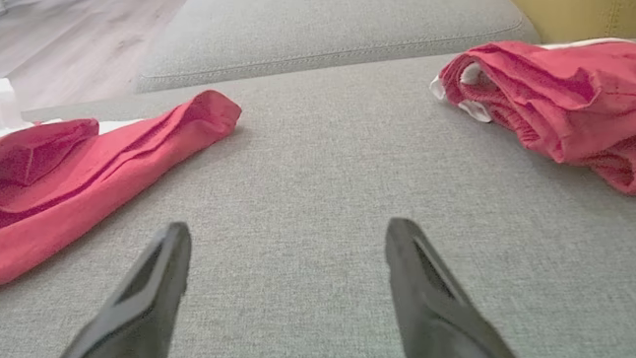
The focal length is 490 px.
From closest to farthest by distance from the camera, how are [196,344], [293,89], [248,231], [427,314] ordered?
[427,314], [196,344], [248,231], [293,89]

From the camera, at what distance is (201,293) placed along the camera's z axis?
22.2cm

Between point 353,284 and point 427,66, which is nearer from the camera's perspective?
point 353,284

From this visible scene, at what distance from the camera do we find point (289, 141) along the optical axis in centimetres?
32.4

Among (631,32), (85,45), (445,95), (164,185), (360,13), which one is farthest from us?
(85,45)

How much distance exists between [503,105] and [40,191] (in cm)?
27.6

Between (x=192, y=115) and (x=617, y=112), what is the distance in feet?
0.77

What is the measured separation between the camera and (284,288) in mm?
221

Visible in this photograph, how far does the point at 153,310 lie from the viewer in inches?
3.15

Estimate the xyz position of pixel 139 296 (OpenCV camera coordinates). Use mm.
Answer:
(-31, 20, 81)

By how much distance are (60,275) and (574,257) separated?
248 mm

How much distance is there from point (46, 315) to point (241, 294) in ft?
0.31

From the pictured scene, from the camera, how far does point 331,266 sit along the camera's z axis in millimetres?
229

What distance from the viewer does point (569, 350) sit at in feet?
0.61

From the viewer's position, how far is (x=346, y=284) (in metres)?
0.22

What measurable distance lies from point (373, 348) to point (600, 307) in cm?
9.3

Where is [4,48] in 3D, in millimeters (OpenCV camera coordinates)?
(-1539, -641, 2273)

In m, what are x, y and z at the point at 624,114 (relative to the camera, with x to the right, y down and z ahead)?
(0.140, -0.029, 0.232)

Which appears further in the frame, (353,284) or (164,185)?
(164,185)

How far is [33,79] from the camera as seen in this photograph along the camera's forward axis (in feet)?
5.91

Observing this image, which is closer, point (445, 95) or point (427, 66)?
point (445, 95)

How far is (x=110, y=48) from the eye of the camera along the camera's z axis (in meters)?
2.01

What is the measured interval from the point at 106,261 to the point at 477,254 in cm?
18.4
